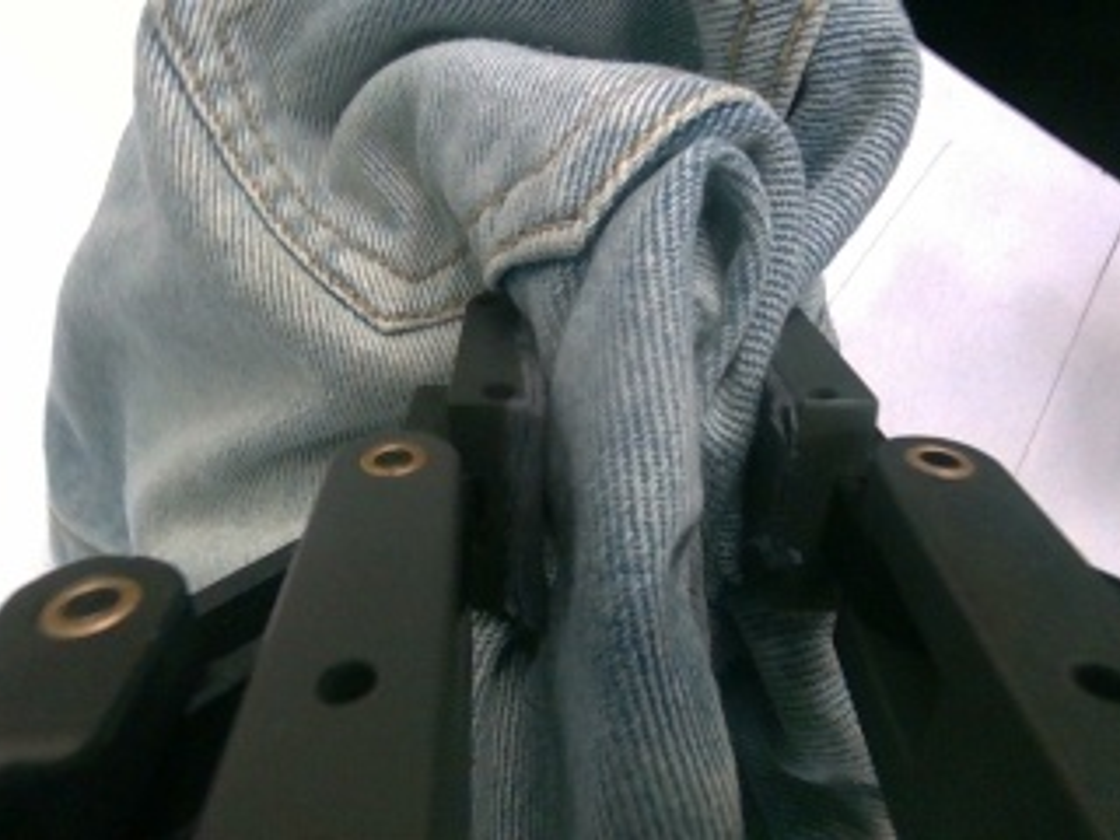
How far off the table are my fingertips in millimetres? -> 116
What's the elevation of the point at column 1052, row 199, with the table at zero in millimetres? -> 0
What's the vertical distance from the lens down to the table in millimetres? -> 205
